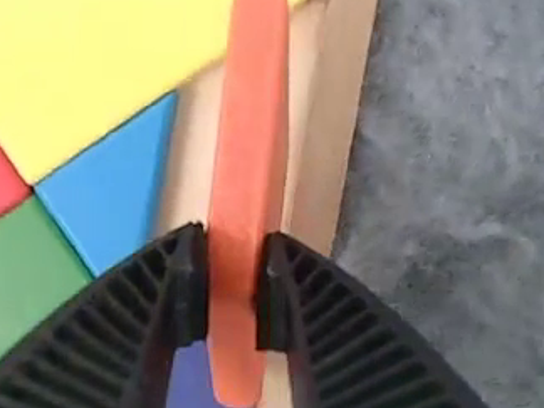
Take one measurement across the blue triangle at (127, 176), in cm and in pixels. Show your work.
Actual size ≈ 1.9 cm
Edge pixels: (102, 140), (155, 218)
Size in the image = √((155 − 102)² + (218 − 140)²) = 94 px
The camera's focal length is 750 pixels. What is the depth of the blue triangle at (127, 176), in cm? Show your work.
Distance = focal length × actual size / size in the image = 750 × 1.9 / 94 = 15.2 cm
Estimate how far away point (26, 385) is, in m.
0.089
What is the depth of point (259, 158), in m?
0.129
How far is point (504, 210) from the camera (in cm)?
16.5
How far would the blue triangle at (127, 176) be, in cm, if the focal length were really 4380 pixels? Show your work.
Distance = focal length × actual size / size in the image = 4380 × 1.9 / 94 = 88.5 cm
